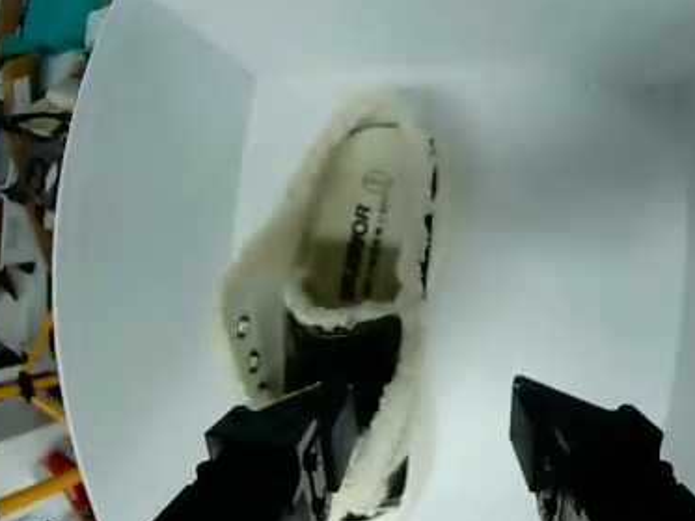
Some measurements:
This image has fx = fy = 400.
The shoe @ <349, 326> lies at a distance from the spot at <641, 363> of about 7in.
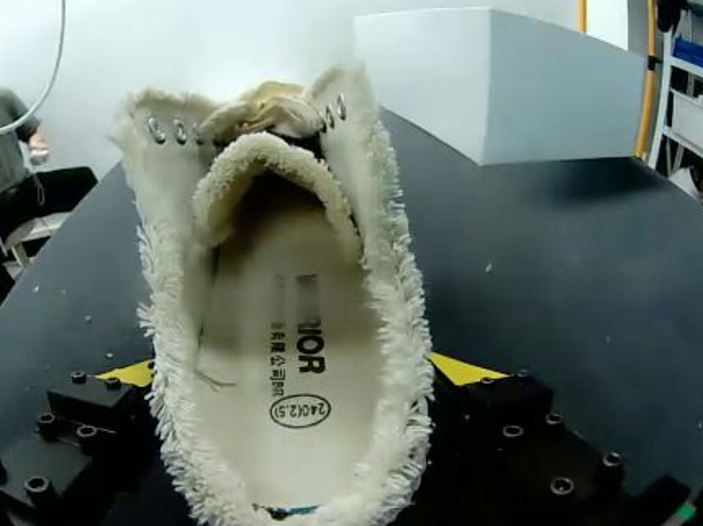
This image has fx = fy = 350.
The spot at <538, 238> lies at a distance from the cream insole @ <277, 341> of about 7in.
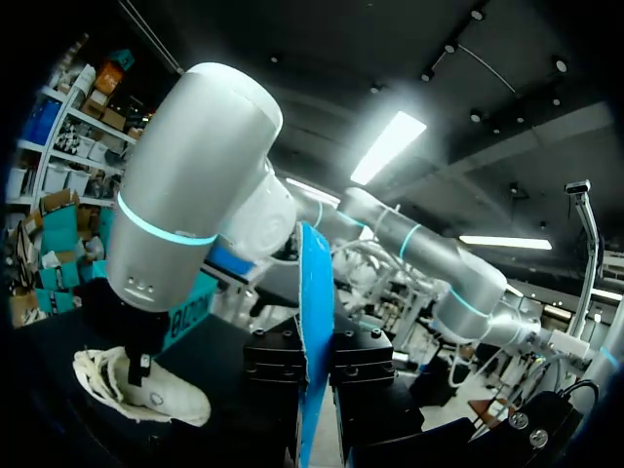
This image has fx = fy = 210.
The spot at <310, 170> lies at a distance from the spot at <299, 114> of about 72in.
